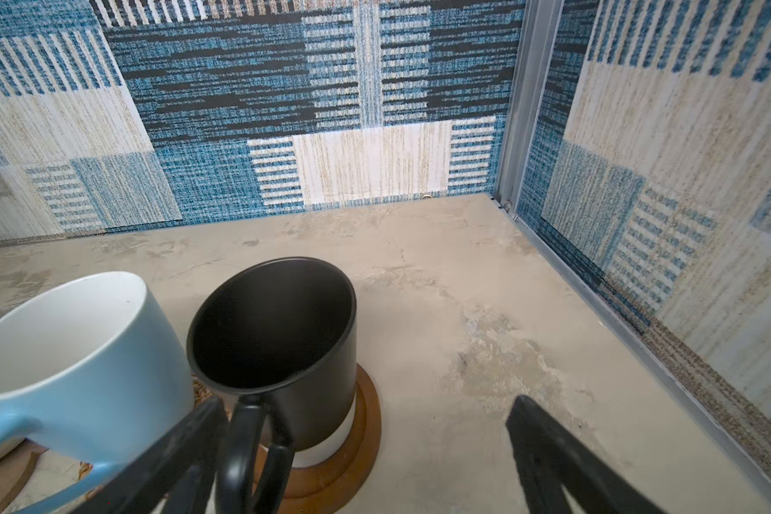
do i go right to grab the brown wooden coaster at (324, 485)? No
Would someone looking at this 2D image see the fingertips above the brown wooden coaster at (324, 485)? Yes.
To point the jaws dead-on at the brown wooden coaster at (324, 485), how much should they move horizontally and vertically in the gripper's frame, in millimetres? It's 25 millimetres left and 118 millimetres down in the gripper's frame.
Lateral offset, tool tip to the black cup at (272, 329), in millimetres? Looks like 66 millimetres left.
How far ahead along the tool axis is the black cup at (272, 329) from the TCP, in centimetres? 10.2 centimetres along the approach axis.
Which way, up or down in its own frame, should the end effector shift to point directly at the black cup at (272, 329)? To aim directly at the black cup at (272, 329), the end effector must shift, in its own frame, down.
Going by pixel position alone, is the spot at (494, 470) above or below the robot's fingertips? In the picture, the spot at (494, 470) is below the robot's fingertips.
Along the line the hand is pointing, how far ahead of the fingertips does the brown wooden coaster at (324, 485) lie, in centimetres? About 4.0 centimetres, forward only.
